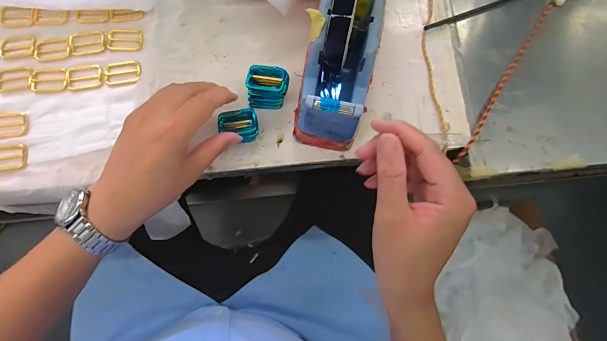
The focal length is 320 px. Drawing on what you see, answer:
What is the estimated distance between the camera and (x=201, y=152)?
0.32 m

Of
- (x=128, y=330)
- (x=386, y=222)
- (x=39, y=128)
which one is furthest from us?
(x=128, y=330)

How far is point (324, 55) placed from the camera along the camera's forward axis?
1.103 feet

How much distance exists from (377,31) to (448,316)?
0.70 metres

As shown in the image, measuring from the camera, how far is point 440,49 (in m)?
0.42

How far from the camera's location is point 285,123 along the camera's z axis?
0.40 metres

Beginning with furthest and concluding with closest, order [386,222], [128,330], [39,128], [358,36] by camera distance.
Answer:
[128,330], [39,128], [358,36], [386,222]

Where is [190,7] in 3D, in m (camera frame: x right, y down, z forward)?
(-0.149, -0.214, 0.404)

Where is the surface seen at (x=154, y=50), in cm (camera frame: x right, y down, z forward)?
(-18.9, -15.2, 39.1)

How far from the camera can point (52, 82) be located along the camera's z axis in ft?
1.28

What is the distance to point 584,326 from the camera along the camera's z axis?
1766 mm

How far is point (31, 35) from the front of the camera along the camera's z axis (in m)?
0.40

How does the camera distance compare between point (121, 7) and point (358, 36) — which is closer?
point (358, 36)

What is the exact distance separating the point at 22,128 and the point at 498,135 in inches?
23.07

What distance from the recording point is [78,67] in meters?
0.40

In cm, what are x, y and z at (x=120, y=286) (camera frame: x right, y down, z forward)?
(-26.6, 16.7, 45.4)

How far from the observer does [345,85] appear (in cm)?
36.0

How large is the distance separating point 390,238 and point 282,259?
260 millimetres

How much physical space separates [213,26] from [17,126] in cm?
27.7

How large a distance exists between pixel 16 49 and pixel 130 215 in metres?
0.31

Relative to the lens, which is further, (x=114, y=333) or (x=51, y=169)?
(x=114, y=333)

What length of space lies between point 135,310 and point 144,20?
0.39 m

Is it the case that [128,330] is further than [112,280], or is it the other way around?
[112,280]
